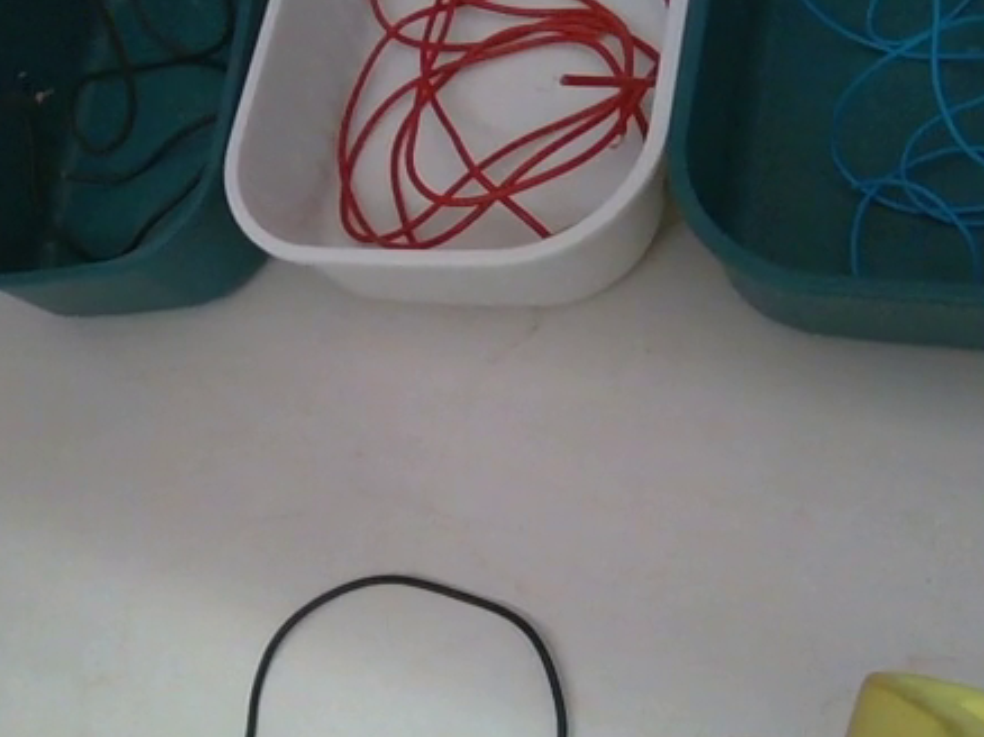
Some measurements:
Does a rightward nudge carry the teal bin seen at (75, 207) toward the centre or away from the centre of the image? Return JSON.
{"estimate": "toward the centre"}
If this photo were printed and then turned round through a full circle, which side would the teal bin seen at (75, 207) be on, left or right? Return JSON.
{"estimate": "left"}
